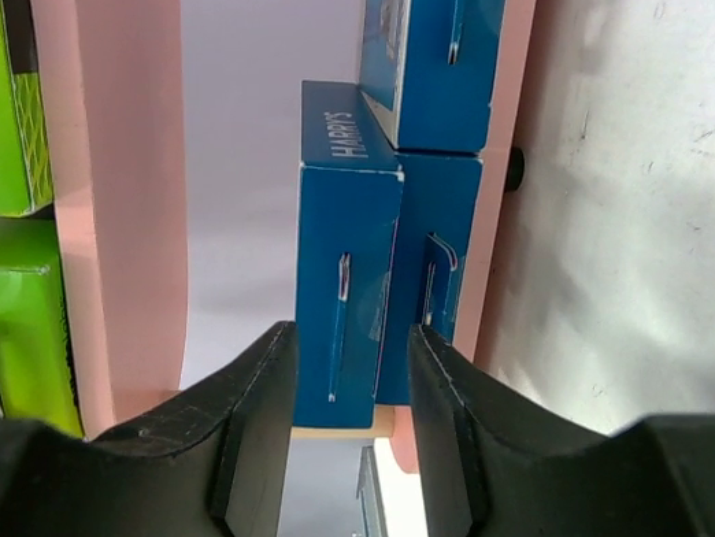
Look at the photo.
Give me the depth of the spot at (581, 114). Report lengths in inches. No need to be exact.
7 in, roughly.
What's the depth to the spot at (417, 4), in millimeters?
Approximately 178 mm.
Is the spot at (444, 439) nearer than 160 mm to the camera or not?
yes
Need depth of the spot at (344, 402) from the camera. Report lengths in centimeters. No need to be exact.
22 cm or so.
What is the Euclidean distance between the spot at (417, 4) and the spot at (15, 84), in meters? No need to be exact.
Just about 0.14 m.
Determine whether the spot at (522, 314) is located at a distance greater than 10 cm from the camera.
yes
